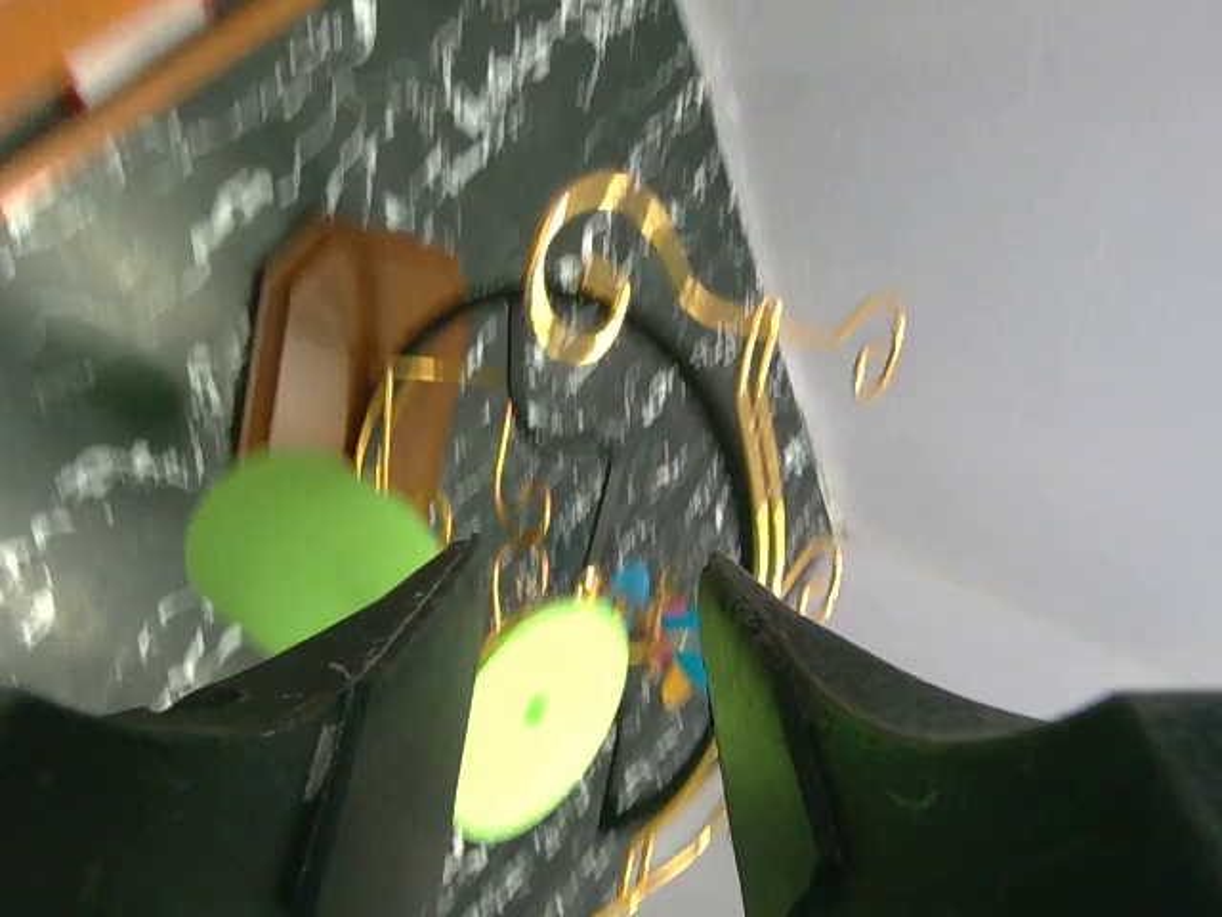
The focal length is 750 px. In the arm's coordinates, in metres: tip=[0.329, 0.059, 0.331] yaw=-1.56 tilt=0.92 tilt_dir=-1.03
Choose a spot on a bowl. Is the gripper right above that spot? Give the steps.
Bowl: at (306, 554)
Where the gripper would land: (84, 307)
Gap right in the image: about 0.005 m
Gap up in the image: about -0.063 m
Image right, in the arm's axes = (cos(yaw), sin(yaw)) = (cos(-1.56), sin(-1.56)) = (0.011, -1.000)
Image up, in the arm's axes = (-sin(yaw), cos(yaw)) = (1.000, 0.011)
Move = gap right * image right + gap up * image up = 0.005 * (0.011, -1.000) + (-0.063) * (1.000, 0.011) = (-0.063, -0.006) m
Goal = tip + move = (0.329, 0.059) + (-0.063, -0.006) = (0.266, 0.053) m
Distance to move = sqrt((-0.063)^2 + (-0.006)^2) = 0.063 m
Lined up (within 0.02 m)? 0.063 >= 0.02, so no
